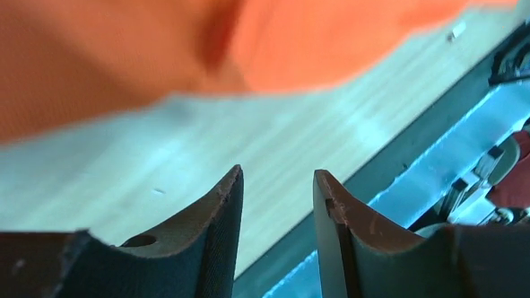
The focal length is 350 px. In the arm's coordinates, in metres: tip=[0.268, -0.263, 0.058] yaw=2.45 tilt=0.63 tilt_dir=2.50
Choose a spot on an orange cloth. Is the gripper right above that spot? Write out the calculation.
Orange cloth: pixel (130, 7)
Where the gripper would land: (224, 108)
Error right in the picture ≈ -0.028 m
Error up in the picture ≈ 0.065 m
Picture right, in the arm's axes = (cos(yaw), sin(yaw)) = (cos(2.45), sin(2.45)) = (-0.770, 0.638)
Picture up, in the arm's axes = (-sin(yaw), cos(yaw)) = (-0.638, -0.770)
Move = error right × picture right + error up × picture up = -0.028 × (-0.770, 0.638) + 0.065 × (-0.638, -0.770) = (-0.020, -0.068) m
Target = tip + move = (0.268, -0.263) + (-0.020, -0.068) = (0.248, -0.331) m
Length of the move = √((-0.020)² + (-0.068)²) = 0.071 m
Lined up (within 0.02 m)? 0.071 ≥ 0.02, so no
